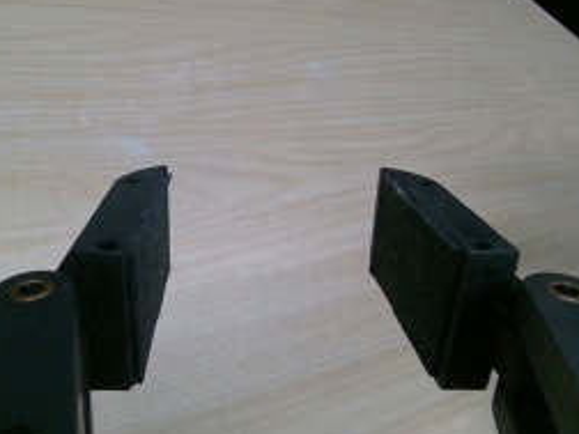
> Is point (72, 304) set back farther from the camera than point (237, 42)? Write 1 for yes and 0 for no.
0
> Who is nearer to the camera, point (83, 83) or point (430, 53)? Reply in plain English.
The closer one is point (83, 83).
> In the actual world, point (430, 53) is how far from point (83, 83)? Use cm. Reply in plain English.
Somewhere around 31.2 centimetres.
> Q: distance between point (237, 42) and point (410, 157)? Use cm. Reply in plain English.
Somewhere around 14.6 centimetres.
